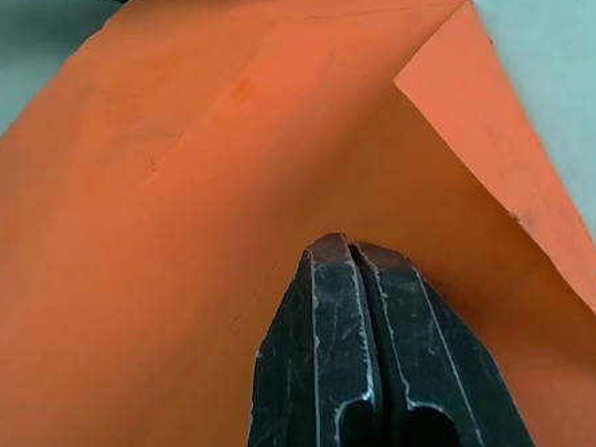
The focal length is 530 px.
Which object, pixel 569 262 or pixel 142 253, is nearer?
pixel 569 262

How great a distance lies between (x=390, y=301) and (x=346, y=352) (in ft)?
0.038

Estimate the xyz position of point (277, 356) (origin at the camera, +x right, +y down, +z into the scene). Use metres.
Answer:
(-0.003, 0.017, 0.070)

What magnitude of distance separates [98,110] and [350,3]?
0.069 meters

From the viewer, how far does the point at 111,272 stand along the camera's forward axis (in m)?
0.111

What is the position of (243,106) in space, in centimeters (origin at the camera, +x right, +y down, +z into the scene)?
(-1.3, -2.8, 12.2)

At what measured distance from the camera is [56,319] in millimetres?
108

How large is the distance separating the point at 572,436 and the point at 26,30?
0.573 ft

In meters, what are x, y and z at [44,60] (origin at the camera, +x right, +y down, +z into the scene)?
(-0.075, -0.048, 0.153)

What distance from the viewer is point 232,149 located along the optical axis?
0.119 meters

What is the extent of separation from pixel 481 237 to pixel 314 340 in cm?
4.2

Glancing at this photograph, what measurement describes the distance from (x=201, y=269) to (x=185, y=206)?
0.015 meters

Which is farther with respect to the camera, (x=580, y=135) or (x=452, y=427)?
(x=580, y=135)

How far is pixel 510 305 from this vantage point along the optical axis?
8.9 cm

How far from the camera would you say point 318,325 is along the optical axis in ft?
0.222

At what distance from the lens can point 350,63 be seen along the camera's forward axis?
12.1cm

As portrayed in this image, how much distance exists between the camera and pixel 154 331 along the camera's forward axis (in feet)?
0.345

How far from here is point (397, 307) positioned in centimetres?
7.1

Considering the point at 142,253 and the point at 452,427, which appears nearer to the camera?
the point at 452,427

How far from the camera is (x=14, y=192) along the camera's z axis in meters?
0.124

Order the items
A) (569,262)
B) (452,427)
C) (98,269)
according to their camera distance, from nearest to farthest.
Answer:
(452,427), (569,262), (98,269)

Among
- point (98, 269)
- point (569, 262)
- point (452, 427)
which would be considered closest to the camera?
point (452, 427)
